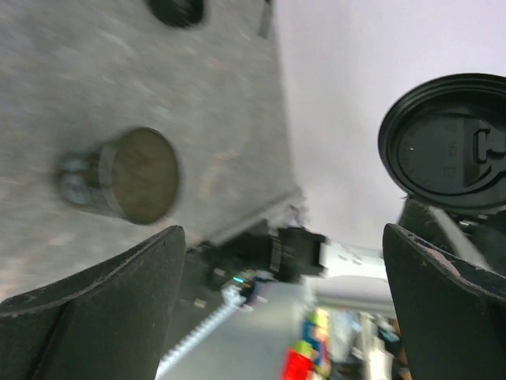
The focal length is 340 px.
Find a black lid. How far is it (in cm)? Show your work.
Location: (473, 138)
Endpoints: (472, 74), (472, 213)
Span in pixels = 213 − 74 = 139 px
Actual span ≈ 8.0 cm
Depth = focal length × actual span ÷ span in pixels = 340 × 8.0 ÷ 139 = 19.6 cm
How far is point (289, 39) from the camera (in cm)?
79.6
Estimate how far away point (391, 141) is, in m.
0.206
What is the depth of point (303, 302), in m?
0.852
